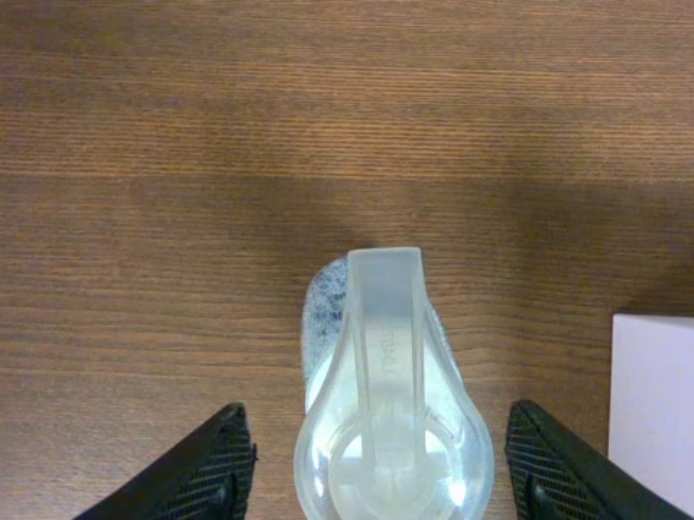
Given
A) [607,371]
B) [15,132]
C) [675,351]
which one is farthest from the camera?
[15,132]

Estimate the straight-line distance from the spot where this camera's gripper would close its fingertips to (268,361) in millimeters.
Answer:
162

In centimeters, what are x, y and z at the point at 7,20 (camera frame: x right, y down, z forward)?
(-17.9, -12.7, 26.3)

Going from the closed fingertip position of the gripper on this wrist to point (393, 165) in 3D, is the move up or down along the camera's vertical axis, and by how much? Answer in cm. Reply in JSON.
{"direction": "up", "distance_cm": 8.4}

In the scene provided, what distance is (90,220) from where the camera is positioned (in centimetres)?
25.6

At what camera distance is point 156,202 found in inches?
10.03

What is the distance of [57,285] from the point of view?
25.6 centimetres

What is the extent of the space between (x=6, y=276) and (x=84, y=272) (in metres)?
0.041

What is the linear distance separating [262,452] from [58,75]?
0.743 feet

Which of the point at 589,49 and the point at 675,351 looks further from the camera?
the point at 589,49

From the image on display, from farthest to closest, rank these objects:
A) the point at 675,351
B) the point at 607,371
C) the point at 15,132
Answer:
the point at 15,132 → the point at 607,371 → the point at 675,351

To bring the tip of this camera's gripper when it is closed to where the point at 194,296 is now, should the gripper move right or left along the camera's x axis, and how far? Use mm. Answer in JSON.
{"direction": "left", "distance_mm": 86}

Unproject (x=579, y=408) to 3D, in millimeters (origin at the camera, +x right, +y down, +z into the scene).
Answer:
(123, 79, 238)

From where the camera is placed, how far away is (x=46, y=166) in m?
0.259

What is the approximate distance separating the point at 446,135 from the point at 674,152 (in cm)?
12.5

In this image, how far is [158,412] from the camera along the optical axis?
0.251 m

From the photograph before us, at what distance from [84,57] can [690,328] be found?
1.047 feet

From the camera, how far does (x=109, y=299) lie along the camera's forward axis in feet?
0.834

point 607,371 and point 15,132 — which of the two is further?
point 15,132

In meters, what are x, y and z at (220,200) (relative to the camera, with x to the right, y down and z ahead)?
(-0.066, -0.032, 0.253)

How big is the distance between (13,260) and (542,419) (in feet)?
0.903

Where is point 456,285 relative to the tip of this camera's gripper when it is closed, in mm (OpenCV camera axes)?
(51, -21, 149)

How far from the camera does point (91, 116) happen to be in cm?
25.8

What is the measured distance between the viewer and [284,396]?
0.247m

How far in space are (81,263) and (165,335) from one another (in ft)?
0.191

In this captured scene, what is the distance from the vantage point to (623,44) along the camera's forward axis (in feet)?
0.798

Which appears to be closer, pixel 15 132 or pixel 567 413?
pixel 567 413
